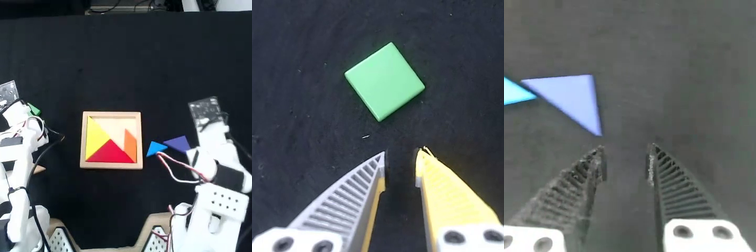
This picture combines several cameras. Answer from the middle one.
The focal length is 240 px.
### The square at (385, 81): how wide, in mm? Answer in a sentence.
My estimate is 35mm.

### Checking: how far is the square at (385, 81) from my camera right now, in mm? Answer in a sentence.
Its depth is about 142mm.

